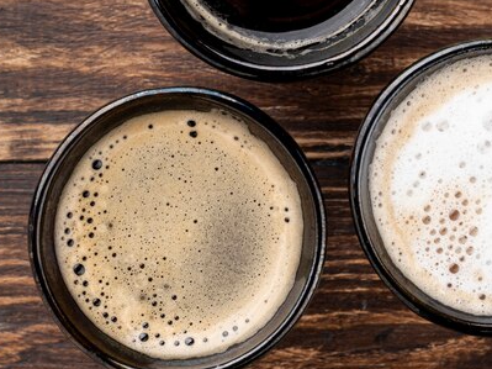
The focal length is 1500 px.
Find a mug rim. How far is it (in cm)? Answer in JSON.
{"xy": [45, 203], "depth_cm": 44.7}
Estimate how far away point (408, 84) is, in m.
0.451
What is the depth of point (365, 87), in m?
0.495
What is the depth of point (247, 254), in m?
0.477
